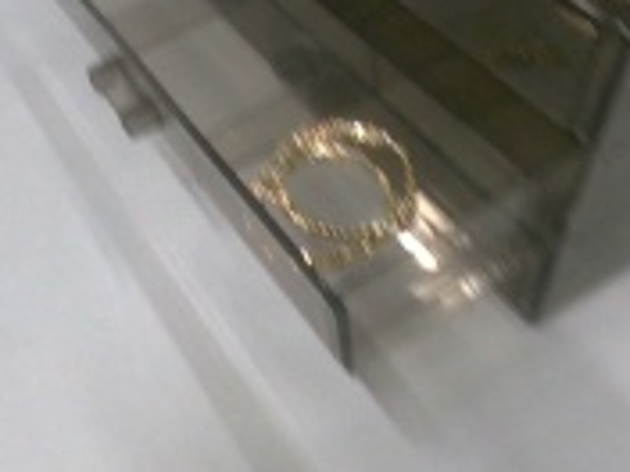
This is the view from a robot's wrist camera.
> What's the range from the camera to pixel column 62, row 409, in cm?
22.5 cm
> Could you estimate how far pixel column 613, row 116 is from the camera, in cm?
17.4 cm
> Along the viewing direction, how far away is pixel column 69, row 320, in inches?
9.7 in
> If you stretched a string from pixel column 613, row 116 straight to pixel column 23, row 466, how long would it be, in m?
0.178 m
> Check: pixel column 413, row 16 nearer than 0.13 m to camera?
no
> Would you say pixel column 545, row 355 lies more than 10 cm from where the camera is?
yes
